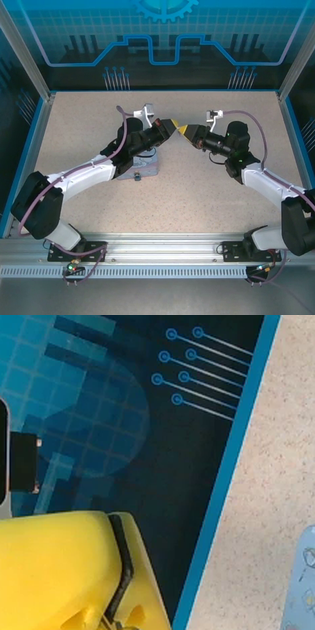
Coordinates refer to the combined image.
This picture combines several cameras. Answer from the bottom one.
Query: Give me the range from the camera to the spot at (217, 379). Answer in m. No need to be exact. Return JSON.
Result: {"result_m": 0.83}
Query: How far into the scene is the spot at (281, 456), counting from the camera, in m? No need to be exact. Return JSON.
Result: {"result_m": 0.62}
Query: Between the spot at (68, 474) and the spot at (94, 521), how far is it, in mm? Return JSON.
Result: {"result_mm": 668}
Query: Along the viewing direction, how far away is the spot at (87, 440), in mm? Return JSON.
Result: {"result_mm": 769}
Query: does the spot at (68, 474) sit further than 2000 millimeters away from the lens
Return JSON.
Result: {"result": false}
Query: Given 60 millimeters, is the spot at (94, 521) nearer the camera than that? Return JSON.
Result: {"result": false}
